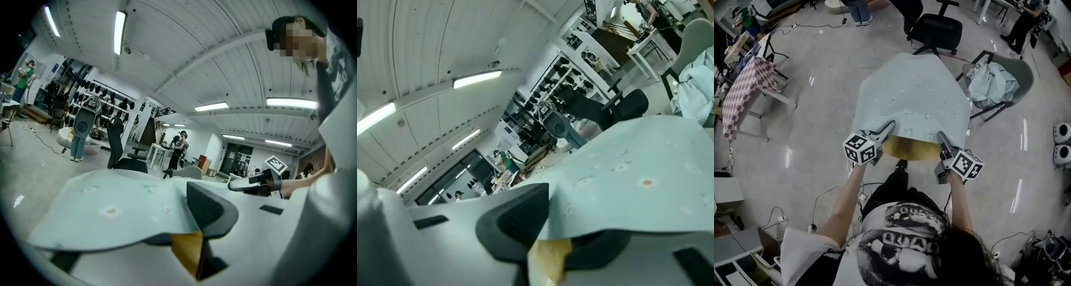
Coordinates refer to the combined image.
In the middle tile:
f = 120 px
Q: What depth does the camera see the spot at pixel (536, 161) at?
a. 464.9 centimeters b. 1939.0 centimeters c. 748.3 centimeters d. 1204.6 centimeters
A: a
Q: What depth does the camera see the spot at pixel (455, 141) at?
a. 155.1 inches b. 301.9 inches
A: a
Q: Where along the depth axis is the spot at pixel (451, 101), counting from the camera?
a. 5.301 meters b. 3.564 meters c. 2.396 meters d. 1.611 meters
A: c
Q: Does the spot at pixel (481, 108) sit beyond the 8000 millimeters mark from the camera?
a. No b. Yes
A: a
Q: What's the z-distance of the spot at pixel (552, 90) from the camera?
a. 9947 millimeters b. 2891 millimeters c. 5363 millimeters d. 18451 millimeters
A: b
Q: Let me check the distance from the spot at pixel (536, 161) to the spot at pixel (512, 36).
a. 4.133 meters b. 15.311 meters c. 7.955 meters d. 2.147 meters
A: a
